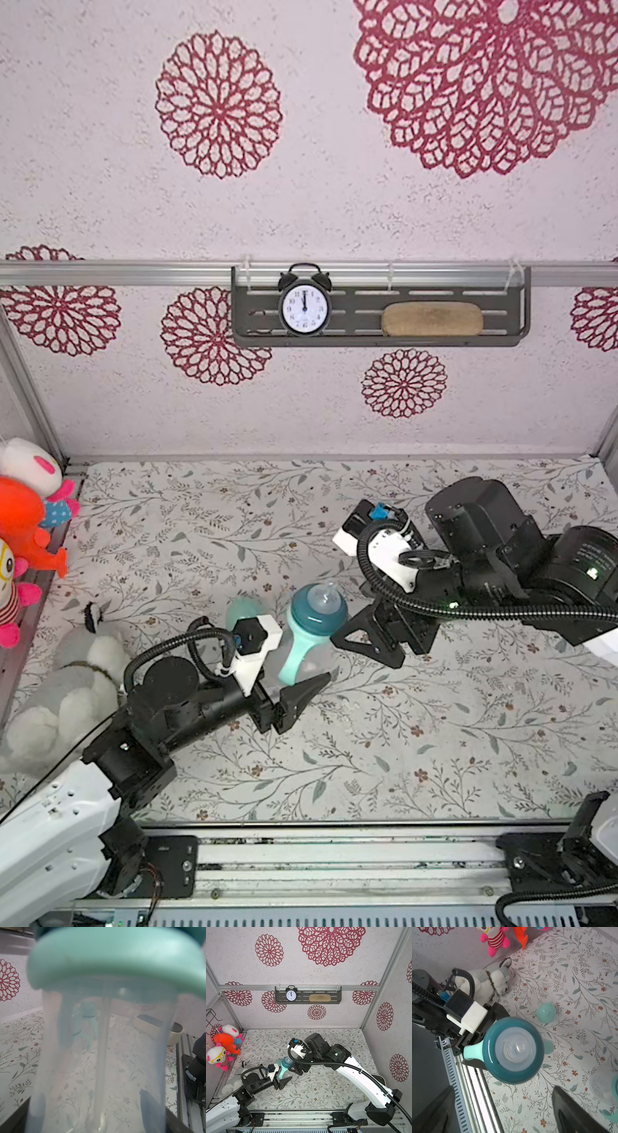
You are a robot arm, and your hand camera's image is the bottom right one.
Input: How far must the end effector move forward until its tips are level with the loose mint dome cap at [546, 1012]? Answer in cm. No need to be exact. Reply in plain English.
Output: Ignoring sideways offset, the loose mint dome cap at [546, 1012] is ahead of the fingertips along the gripper's axis by 32cm.
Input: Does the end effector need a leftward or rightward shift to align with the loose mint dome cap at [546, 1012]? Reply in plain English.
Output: With the gripper as reference, the loose mint dome cap at [546, 1012] sits to the right.
